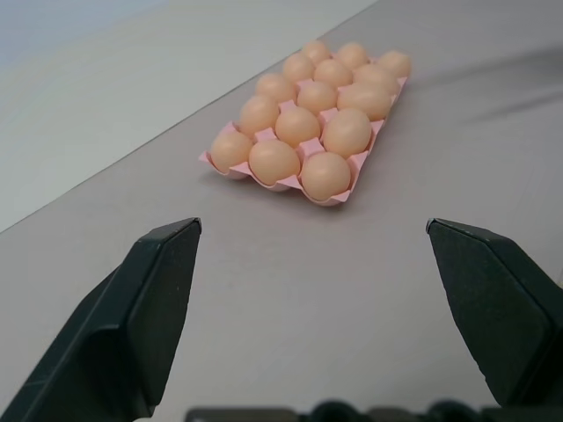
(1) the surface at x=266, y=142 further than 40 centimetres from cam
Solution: Nope.
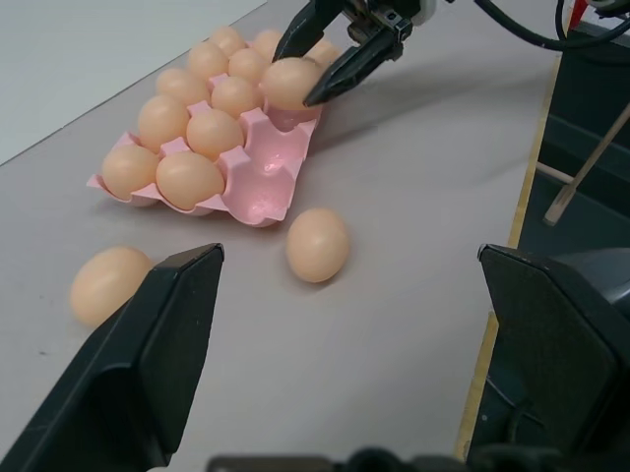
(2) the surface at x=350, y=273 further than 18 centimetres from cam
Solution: Yep.
